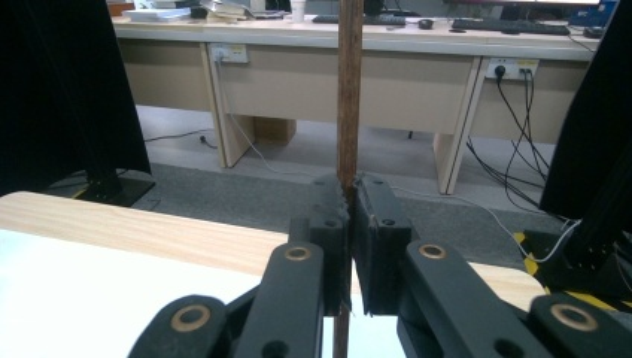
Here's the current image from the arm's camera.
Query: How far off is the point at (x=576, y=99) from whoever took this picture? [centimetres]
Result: 106.4 centimetres
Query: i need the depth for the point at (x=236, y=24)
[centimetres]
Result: 148.9 centimetres
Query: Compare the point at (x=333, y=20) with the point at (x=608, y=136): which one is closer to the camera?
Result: The point at (x=608, y=136)
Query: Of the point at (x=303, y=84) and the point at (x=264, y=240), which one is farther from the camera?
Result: The point at (x=303, y=84)
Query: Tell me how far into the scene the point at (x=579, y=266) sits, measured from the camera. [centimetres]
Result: 119.3 centimetres
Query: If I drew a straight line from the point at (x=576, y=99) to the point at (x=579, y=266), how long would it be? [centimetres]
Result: 61.3 centimetres
